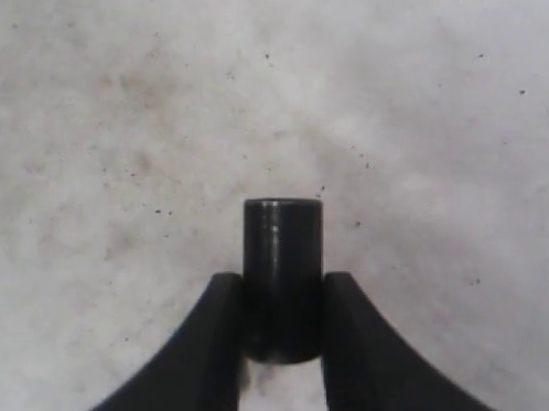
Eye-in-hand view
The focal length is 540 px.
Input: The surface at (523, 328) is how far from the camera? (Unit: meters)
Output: 0.199 m
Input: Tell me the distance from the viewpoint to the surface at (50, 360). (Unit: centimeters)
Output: 20.5 cm
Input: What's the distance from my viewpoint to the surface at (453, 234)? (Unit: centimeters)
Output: 19.0 cm
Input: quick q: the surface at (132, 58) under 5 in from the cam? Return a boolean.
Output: false
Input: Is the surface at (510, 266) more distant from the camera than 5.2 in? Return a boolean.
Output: true
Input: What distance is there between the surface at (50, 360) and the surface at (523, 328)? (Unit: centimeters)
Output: 17.2 cm
